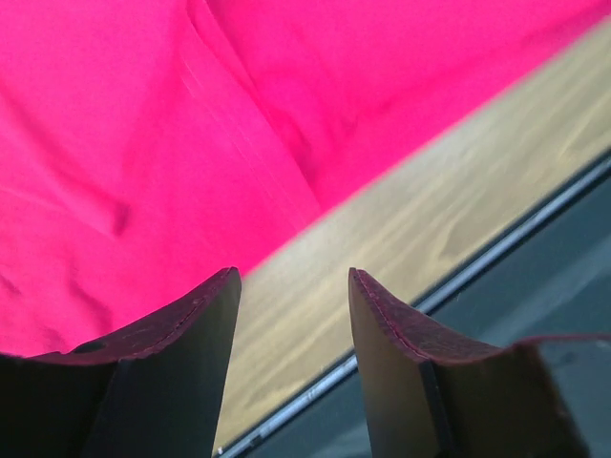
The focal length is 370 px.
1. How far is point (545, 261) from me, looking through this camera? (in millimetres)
274
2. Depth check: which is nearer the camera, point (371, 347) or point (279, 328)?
point (371, 347)
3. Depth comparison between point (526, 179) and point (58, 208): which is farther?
point (526, 179)
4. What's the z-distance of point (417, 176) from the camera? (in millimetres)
240
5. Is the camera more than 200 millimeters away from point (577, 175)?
Yes
